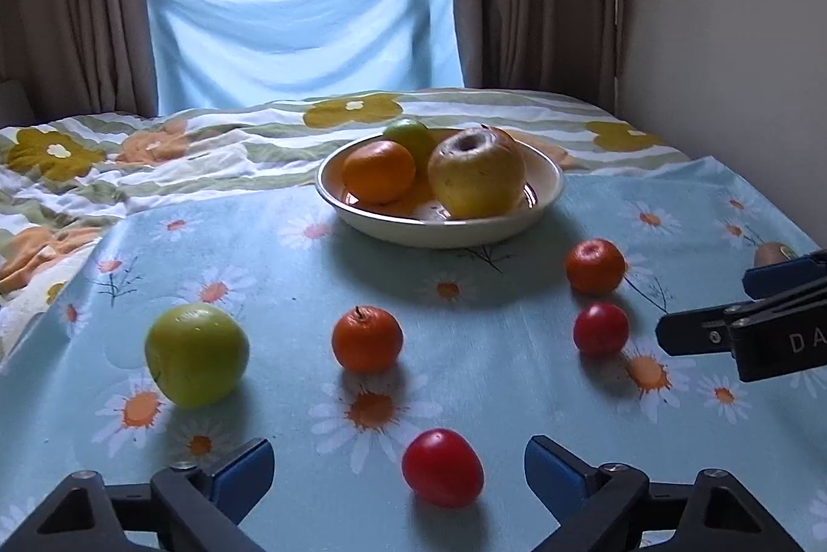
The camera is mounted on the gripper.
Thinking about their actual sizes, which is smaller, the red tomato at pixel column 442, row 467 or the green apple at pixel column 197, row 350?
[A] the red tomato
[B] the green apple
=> A
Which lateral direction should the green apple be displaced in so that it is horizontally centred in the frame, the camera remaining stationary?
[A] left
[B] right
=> B
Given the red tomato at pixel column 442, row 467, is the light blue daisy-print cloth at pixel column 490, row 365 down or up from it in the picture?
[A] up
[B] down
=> A
